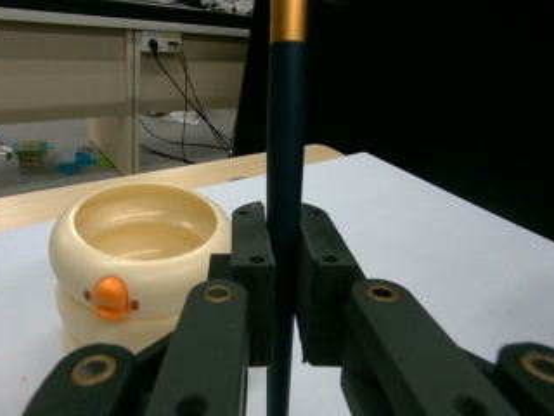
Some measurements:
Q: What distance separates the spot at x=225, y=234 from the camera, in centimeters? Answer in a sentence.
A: The distance from the camera to the spot at x=225, y=234 is 20.8 cm.
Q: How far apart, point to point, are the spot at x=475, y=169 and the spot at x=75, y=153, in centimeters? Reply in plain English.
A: Straight-line distance, the spot at x=475, y=169 to the spot at x=75, y=153: 176.5 cm.
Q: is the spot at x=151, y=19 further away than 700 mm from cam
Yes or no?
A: yes
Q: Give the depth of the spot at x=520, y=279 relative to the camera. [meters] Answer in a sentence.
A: From the lens, the spot at x=520, y=279 is about 0.410 m away.
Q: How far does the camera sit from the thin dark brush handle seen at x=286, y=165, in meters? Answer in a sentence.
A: From the viewpoint of this photo, the thin dark brush handle seen at x=286, y=165 is 0.094 m away.
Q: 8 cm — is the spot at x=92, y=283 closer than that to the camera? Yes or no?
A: no
